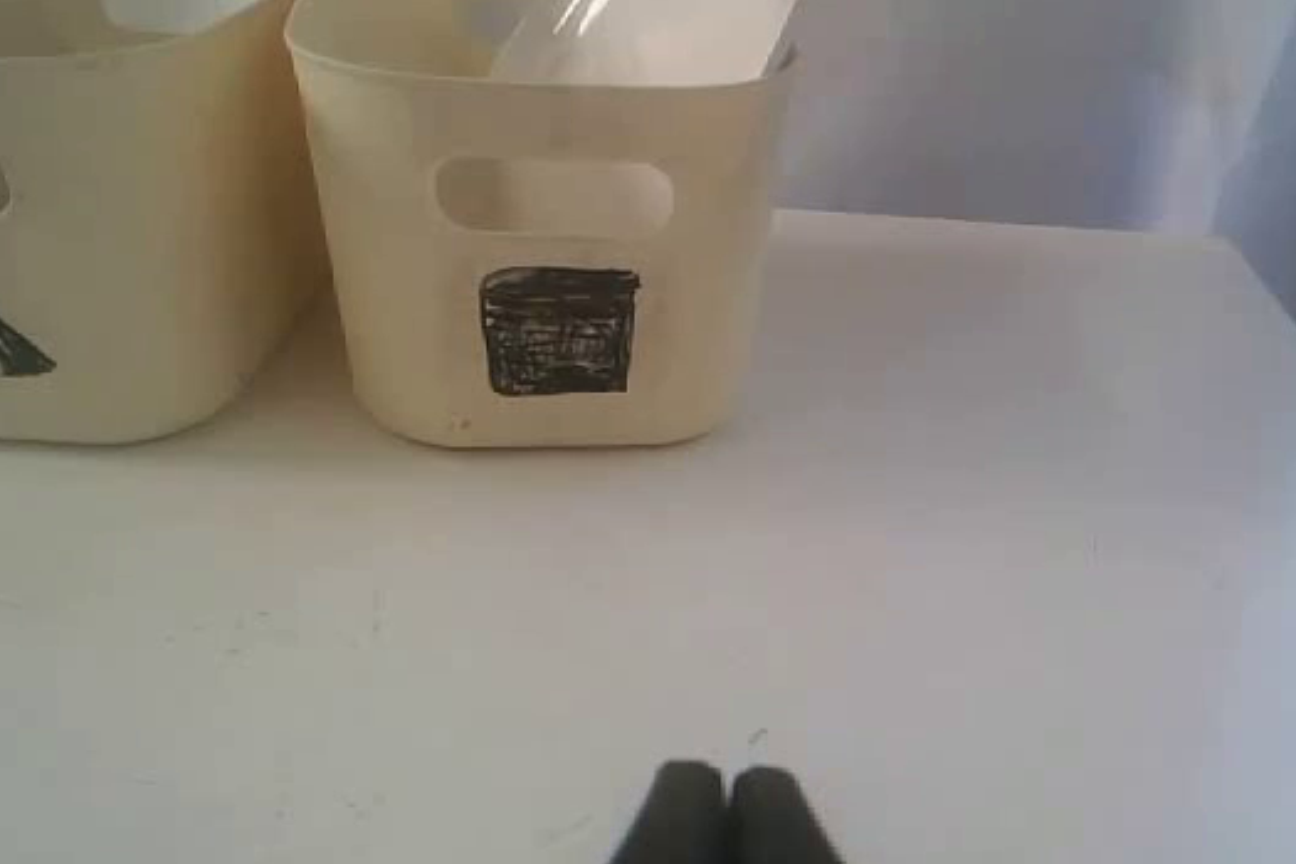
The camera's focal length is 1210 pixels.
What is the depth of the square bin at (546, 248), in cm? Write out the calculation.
Physical size ≈ 16.0 cm
Opposite edges: (324, 213), (771, 213)
Apparent size = 771 − 324 = 447 px
Depth = focal length × physical size ÷ apparent size = 1210 × 16.0 ÷ 447 = 43.3 cm
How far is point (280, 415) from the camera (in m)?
0.498
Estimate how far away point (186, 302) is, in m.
0.460
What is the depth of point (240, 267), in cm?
48.4
